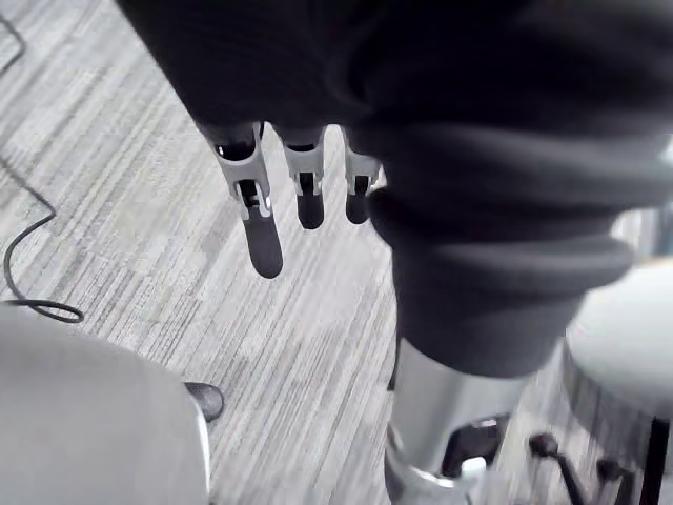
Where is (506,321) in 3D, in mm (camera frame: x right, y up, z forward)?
(32, -11, 65)

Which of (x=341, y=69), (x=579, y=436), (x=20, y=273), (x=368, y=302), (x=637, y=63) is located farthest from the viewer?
(x=579, y=436)

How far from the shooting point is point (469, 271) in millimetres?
63

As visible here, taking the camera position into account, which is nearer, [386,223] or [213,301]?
[386,223]

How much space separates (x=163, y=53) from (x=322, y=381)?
1.960 ft

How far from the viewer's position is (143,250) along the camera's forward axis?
498 mm

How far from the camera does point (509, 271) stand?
0.200 ft

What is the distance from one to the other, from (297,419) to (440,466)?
1.809ft

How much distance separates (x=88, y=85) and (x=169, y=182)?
6.84 inches

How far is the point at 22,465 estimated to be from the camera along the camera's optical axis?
118 mm

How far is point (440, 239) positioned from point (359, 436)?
2.159 ft

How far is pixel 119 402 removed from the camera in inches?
7.36

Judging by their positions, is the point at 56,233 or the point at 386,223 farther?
the point at 56,233

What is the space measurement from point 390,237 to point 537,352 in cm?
4.0

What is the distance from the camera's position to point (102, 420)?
0.17m

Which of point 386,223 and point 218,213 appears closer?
point 386,223

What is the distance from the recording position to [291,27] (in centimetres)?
6.2

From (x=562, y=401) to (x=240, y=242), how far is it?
2.855 feet

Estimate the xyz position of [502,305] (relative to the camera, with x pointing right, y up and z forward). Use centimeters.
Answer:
(3.1, -0.8, 6.3)

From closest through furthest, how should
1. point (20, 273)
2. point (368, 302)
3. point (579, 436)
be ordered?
point (20, 273)
point (368, 302)
point (579, 436)

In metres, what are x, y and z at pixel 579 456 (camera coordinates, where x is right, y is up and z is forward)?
(0.609, -0.496, 0.835)

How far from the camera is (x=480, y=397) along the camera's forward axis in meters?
0.07

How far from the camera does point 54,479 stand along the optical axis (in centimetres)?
12.7
